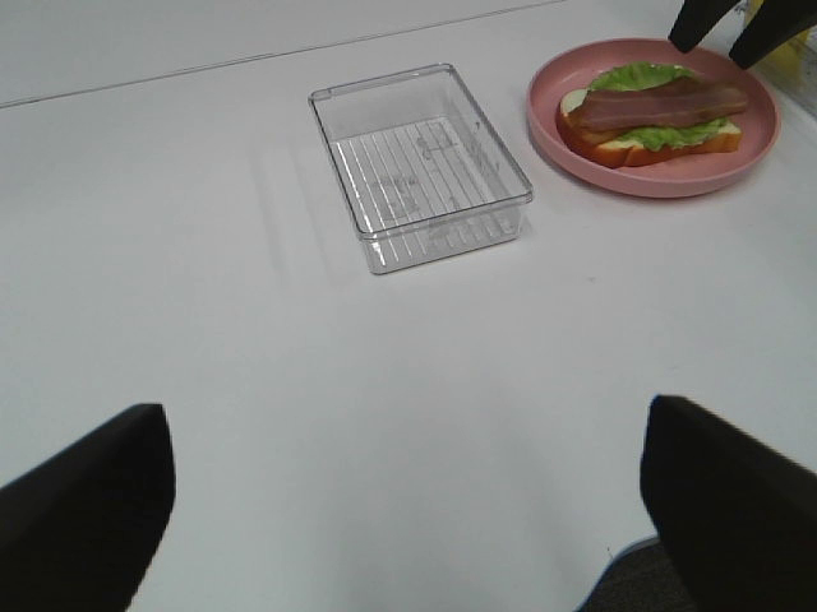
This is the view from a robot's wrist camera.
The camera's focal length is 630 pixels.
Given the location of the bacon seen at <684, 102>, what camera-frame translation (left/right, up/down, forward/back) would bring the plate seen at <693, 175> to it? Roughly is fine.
left by 1 millimetre / up by 64 millimetres / forward by 16 millimetres

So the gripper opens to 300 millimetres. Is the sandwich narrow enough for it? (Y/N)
Y

